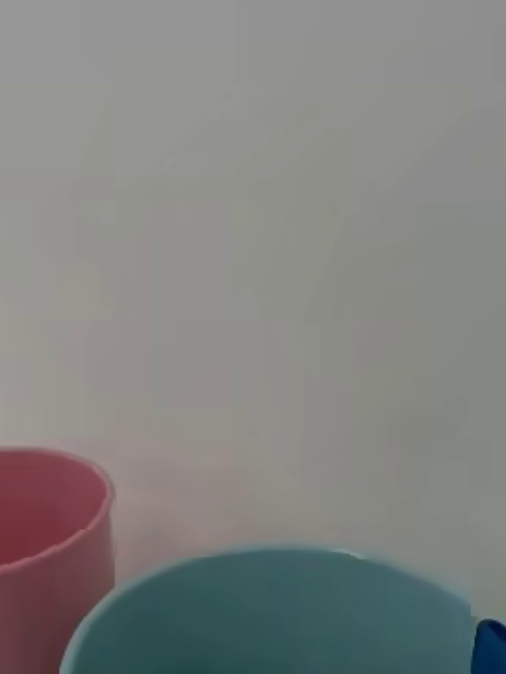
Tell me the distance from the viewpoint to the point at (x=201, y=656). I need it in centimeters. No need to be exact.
32 cm
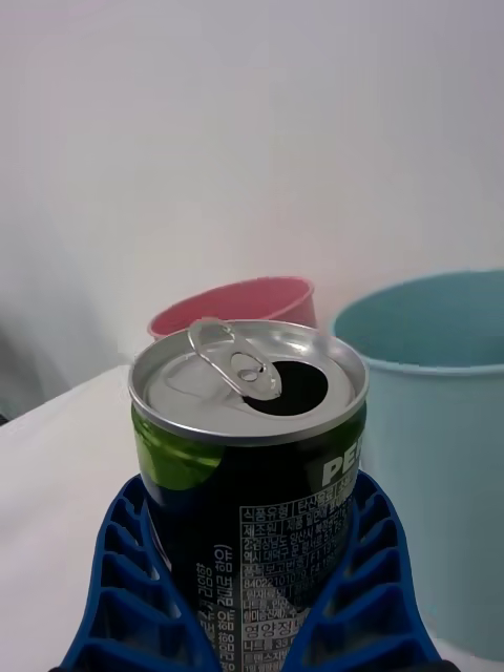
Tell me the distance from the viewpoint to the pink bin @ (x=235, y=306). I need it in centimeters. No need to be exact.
48 cm
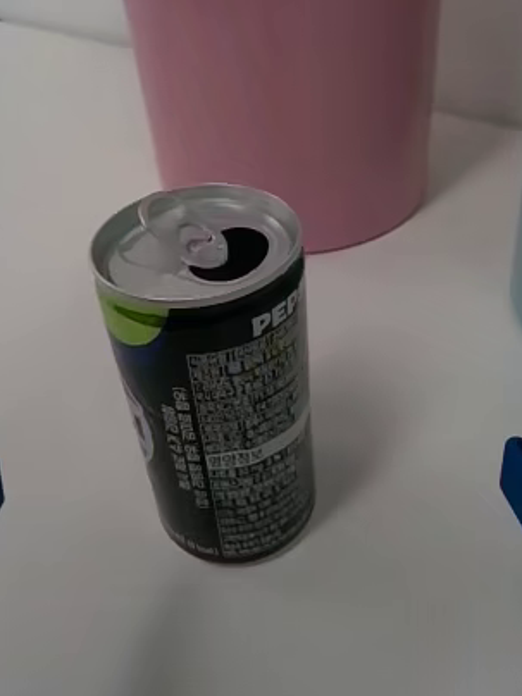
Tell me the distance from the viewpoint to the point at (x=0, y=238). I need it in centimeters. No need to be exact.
37 cm
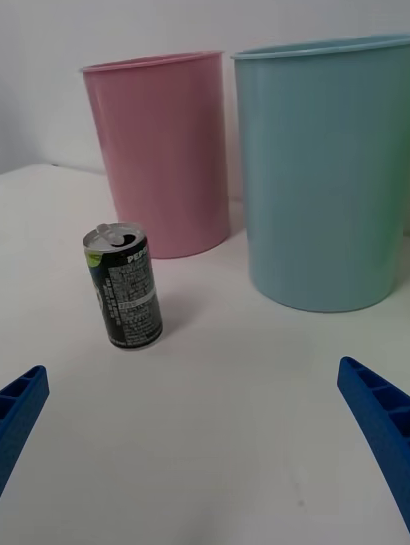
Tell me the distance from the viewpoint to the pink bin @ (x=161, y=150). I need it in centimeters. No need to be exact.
42 cm
